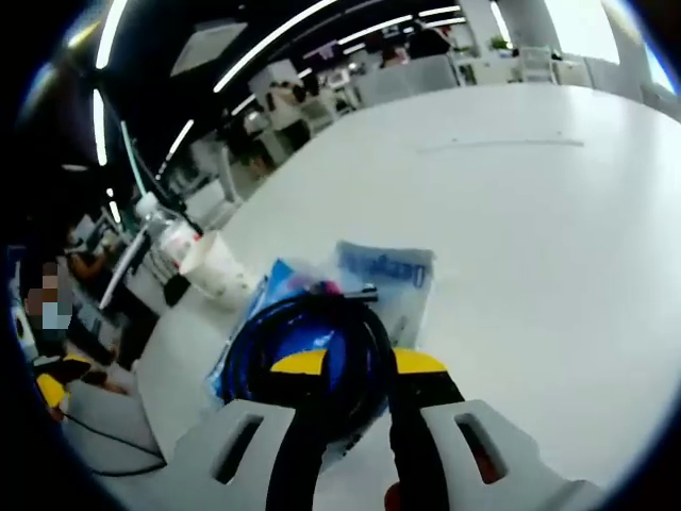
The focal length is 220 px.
Let me know the depth of the blue-and-white plastic packet @ (387, 275). I need it in centimeters.
=> 16.3 cm
From the camera's point of view, is the white tabletop @ (532, 213) or pixel (175, 334) farther away?
=> pixel (175, 334)
Distance from the white tabletop @ (532, 213) to the blue-and-white plastic packet @ (387, 275)? I need it in centimeters.
=> 15.1 cm
